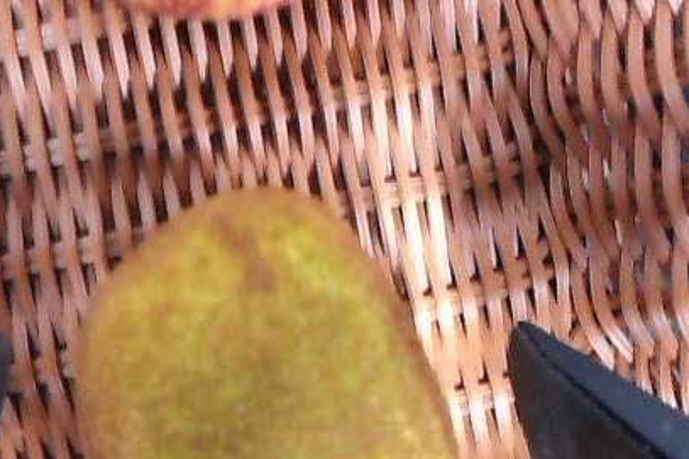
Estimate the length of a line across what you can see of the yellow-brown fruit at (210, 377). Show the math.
Actual size ≈ 5.6 cm
Edge pixels: (77, 377), (435, 377)
Size in pixels = 435 - 77 = 358 px
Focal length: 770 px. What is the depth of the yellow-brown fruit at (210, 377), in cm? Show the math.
Distance = focal length × actual size / size in pixels = 770 × 5.6 / 358 = 12.0 cm
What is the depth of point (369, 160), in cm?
15.9
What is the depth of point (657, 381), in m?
0.147
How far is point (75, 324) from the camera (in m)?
0.157
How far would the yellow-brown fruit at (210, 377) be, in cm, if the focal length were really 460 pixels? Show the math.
Distance = focal length × actual size / size in pixels = 460 × 5.6 / 358 = 7.2 cm
